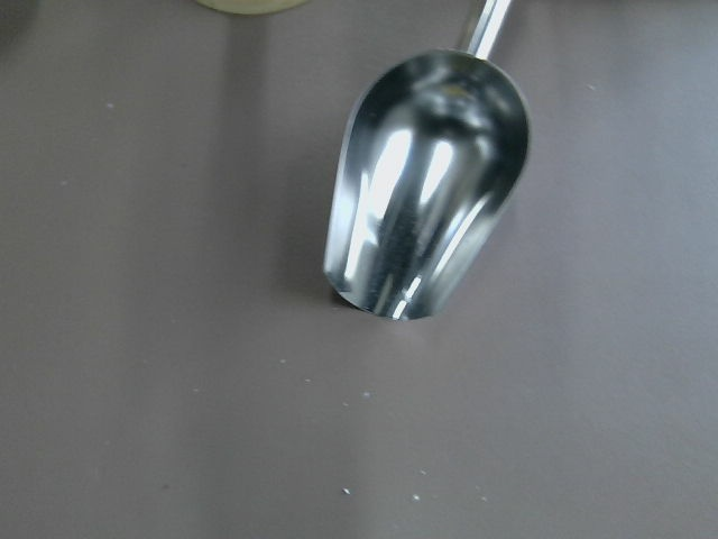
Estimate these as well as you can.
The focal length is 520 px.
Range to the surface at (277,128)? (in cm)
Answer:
32.2
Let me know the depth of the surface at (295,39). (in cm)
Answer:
32.8
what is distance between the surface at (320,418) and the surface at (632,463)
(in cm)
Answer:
17.6
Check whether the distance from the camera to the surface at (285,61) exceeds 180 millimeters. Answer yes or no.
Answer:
yes
